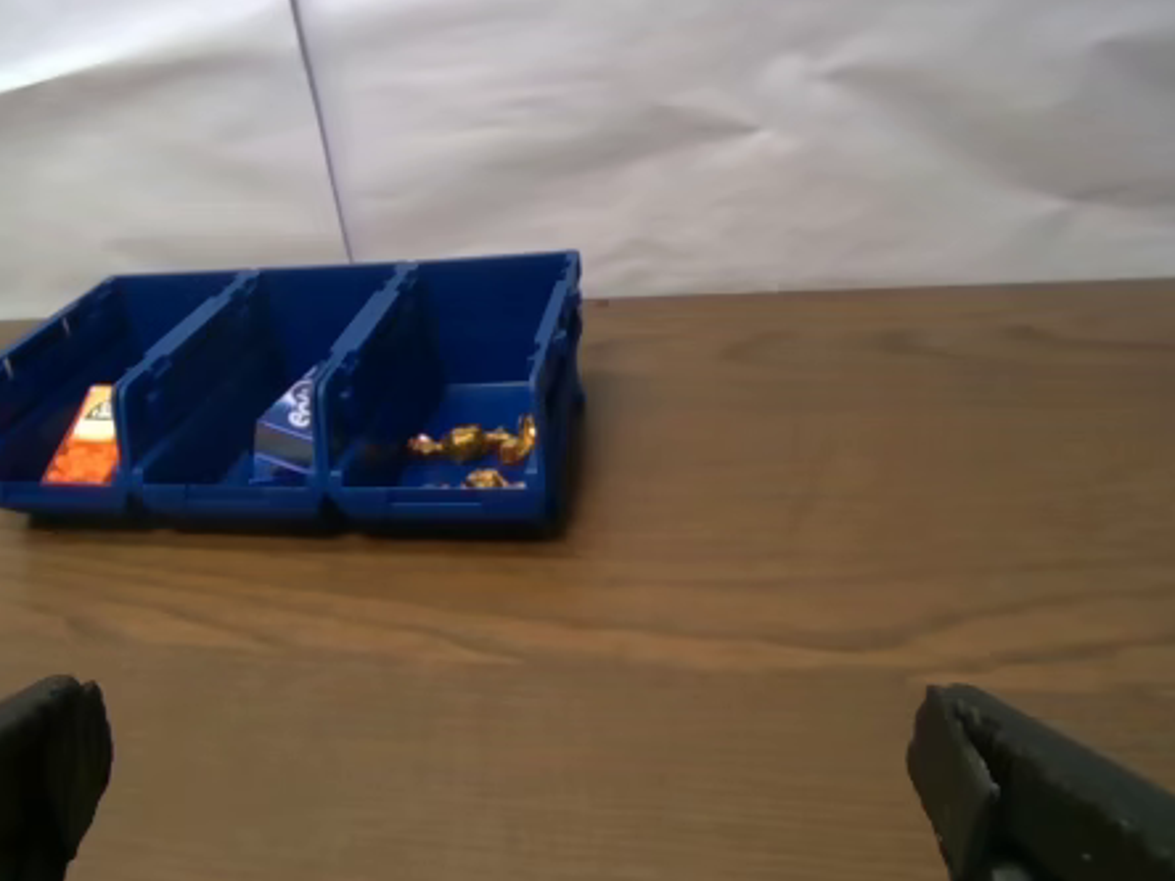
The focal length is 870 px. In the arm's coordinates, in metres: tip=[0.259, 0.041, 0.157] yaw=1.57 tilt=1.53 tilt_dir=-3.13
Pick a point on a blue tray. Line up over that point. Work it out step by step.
Blue tray: pixel (437, 337)
Spot straight below the gripper: below the image
Error right in the image ~ -0.072 m
Error up in the image ~ 0.385 m
Image right, in the arm's axes = (cos(yaw), sin(yaw)) = (cos(1.57), sin(1.57)) = (0.001, 1.000)
Image up, in the arm's axes = (-sin(yaw), cos(yaw)) = (-1.000, 0.001)
Move = error right * image right + error up * image up = -0.072 * (0.001, 1.000) + 0.385 * (-1.000, 0.001) = (-0.385, -0.072) m
Goal = tip + move = (0.259, 0.041) + (-0.385, -0.072) = (-0.126, -0.031) m
Length of the move = sqrt((-0.385)**2 + (-0.072)**2) = 0.392 m
Lined up to begin with (within 0.02 m)? 0.392 >= 0.02, so no
